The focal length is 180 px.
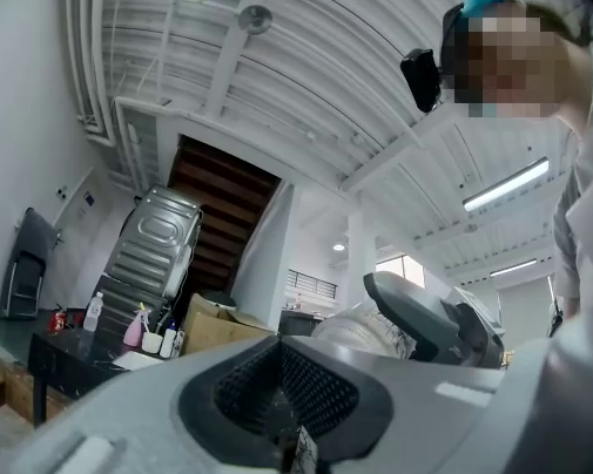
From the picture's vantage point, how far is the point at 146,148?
6.069ft

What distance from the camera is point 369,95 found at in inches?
51.87

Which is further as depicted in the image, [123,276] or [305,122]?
[305,122]

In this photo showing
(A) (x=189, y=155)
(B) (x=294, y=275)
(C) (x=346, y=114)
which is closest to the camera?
(C) (x=346, y=114)

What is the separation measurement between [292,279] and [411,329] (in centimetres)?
354.1

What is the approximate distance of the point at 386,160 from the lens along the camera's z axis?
1.688 metres

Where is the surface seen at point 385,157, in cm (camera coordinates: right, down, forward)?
(93.3, -83.0, 170.4)

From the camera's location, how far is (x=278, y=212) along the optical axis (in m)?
2.177

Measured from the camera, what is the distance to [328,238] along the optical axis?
3.531 meters

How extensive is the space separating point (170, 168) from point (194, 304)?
1798mm

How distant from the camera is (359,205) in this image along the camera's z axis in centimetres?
228.4

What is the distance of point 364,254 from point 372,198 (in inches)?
37.63

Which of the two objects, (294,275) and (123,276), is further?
(294,275)

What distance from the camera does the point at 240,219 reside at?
2.374m

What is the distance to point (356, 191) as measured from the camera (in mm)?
2144

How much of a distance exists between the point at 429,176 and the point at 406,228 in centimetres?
113.5

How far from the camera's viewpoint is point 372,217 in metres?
2.304

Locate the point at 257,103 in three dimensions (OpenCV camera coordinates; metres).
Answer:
(-0.348, -1.308, 1.495)

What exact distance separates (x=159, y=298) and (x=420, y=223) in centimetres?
355.9

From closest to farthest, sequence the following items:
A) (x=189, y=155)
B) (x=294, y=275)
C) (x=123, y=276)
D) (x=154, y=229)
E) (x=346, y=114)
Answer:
(x=123, y=276)
(x=154, y=229)
(x=346, y=114)
(x=189, y=155)
(x=294, y=275)

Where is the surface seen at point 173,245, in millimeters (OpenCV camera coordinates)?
(-938, 55, 1167)

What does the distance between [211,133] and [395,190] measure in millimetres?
2296

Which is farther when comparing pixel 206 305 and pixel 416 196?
pixel 416 196
